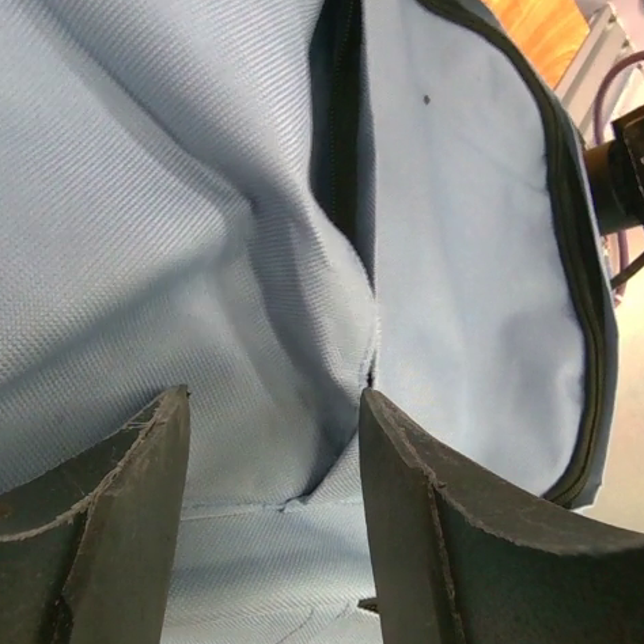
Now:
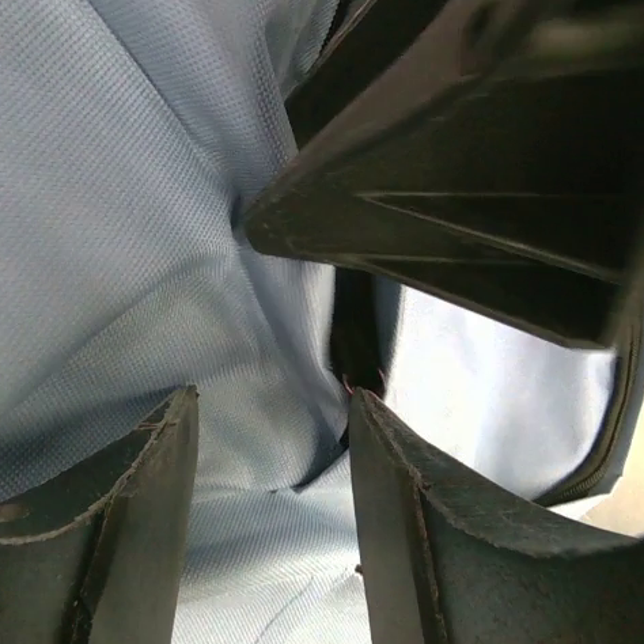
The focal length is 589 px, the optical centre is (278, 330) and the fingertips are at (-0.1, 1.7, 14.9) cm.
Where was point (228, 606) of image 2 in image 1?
[224, 635]
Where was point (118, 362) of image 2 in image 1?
[106, 360]
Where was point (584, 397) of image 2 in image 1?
[558, 410]
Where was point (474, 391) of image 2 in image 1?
[456, 402]
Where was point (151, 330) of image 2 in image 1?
[141, 328]
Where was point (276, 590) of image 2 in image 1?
[274, 622]
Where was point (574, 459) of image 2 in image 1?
[554, 471]
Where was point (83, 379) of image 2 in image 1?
[68, 377]
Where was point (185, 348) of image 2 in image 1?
[177, 347]
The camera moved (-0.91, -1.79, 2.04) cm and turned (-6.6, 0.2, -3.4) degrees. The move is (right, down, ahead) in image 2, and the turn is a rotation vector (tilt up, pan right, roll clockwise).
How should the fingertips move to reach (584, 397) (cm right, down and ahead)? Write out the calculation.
Match in image 1: (558, 410)
Lens distortion: small
With the camera's turn undone = (558, 410) rotated by (6.6, -0.2, 3.4) degrees = (549, 358)
Shift in y = 358 - 397 = -39 px
Pixels from centre = 358 - 330 = 28 px
Depth = (focal length * move down - pixels from centre * move ahead) / shift = (589 * (-1.79) - 28 * 2.04) / (-39) = (-1054.31 - 57.12) / (-39) = -1111.43 / (-39) = 28.5 cm
Right of the camera ~ 15.0 cm
Down from the camera ~ 3.3 cm
Offset = (right, down, depth) - fingertips = (15.0, 3.3, 28.5) - (-0.1, 1.7, 14.9) = (15.1, 1.6, 13.6) cm
Between the fingers? no
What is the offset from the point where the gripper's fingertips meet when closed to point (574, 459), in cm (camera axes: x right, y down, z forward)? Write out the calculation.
Match in image 1: (554, 471)
Lens distortion: small
With the camera's turn undone = (554, 471) rotated by (6.6, -0.2, 3.4) degrees = (539, 416)
Shift in y = 416 - 459 = -43 px
Pixels from centre = 416 - 330 = 86 px
Depth = (focal length * move down - pixels from centre * move ahead) / shift = (589 * (-1.79) - 86 * 2.04) / (-43) = (-1054.31 - 175.44) / (-43) = -1229.75 / (-43) = 28.6 cm
Right of the camera ~ 14.5 cm
Down from the camera ~ 6.3 cm
Offset = (right, down, depth) - fingertips = (14.5, 6.3, 28.6) - (-0.1, 1.7, 14.9) = (14.6, 4.6, 13.7) cm
Between the fingers? no
